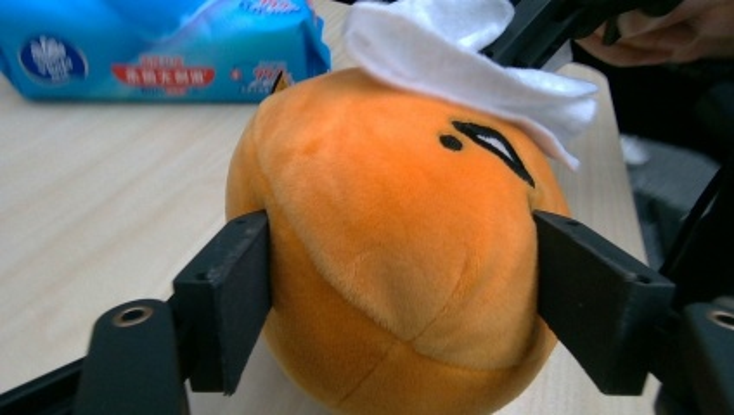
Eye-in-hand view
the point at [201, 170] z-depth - 22.3 cm
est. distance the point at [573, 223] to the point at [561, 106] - 4.3 cm
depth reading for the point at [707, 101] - 29.9 cm
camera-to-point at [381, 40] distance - 9.5 cm
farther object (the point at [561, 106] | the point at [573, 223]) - the point at [561, 106]
